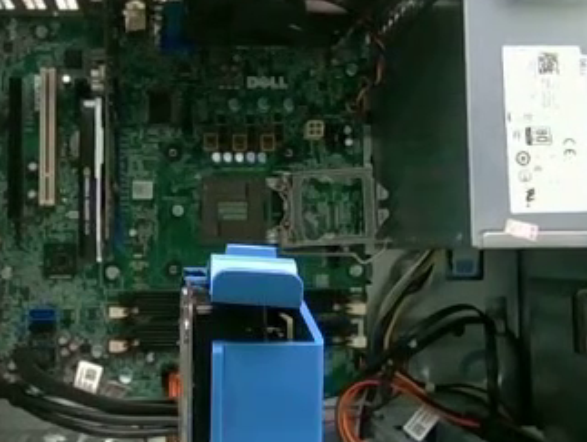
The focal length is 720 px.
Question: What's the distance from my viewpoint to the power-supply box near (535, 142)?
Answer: About 34.9 cm.

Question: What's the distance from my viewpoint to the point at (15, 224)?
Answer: About 43.2 cm.

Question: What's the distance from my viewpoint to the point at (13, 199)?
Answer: About 43.0 cm.

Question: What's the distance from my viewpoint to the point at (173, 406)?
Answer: About 38.5 cm.

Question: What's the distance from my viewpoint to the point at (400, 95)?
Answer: About 43.2 cm.

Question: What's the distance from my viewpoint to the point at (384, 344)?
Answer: About 46.8 cm.

